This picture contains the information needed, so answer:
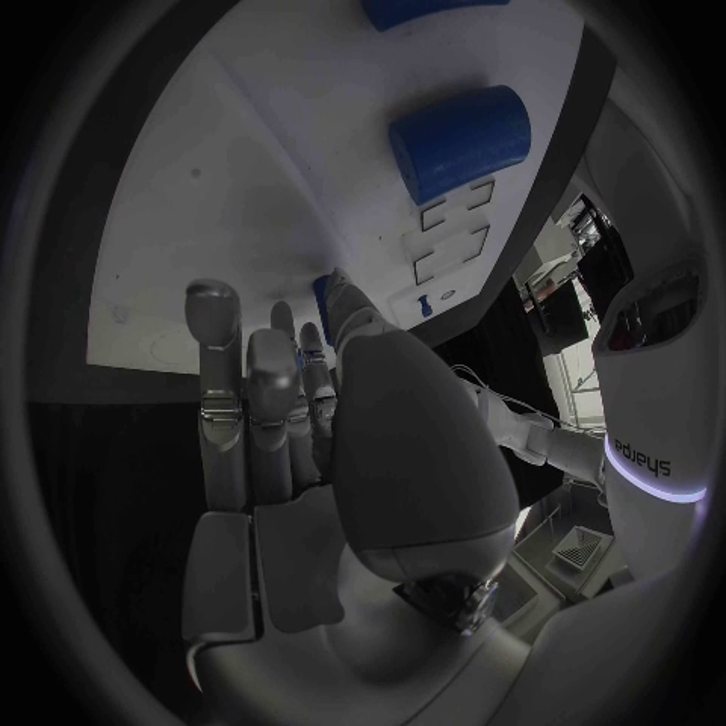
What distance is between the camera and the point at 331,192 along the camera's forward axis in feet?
0.296

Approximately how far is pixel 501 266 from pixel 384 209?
0.267 metres

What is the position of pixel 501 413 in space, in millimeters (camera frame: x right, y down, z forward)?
(370, 107, 443)

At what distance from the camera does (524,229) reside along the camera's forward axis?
0.600 feet

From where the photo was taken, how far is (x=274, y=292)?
0.126m

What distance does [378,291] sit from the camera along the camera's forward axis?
200mm

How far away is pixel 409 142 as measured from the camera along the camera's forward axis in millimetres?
61

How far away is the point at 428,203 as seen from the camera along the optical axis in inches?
4.12

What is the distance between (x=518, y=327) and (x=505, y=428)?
1.126 meters

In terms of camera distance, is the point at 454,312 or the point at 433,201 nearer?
the point at 433,201

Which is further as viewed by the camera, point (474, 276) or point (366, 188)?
point (474, 276)

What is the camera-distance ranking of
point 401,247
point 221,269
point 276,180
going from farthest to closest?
point 401,247 → point 221,269 → point 276,180

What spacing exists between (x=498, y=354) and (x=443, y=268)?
4.622 ft

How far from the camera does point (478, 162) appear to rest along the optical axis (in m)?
0.060

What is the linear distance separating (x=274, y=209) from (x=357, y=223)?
5.5cm

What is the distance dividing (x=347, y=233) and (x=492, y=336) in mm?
1490

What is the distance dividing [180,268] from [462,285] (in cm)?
30.1

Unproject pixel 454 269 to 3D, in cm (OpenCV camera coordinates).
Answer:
(10.7, -8.1, 20.2)

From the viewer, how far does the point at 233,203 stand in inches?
2.52

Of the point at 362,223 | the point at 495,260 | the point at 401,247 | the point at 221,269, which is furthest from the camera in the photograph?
the point at 495,260

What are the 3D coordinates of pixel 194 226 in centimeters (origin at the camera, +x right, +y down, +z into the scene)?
(-6.8, -4.5, 6.1)

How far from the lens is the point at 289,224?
87 mm

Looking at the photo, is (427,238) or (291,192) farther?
(427,238)
